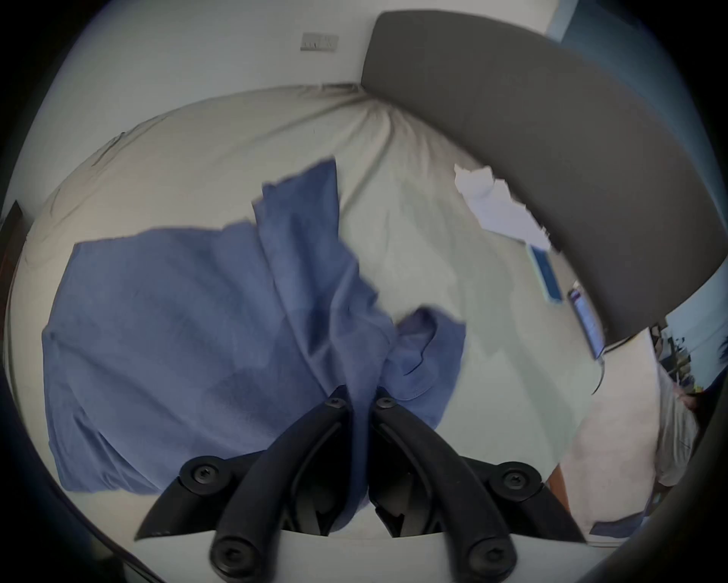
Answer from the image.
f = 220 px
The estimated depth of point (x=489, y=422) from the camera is 0.181m.
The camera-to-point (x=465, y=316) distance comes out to 0.237m.
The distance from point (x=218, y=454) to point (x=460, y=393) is 0.233m.
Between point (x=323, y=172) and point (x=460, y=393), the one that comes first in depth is point (x=460, y=393).
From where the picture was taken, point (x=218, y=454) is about 0.116m away.
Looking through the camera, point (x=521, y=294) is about 0.279m away.
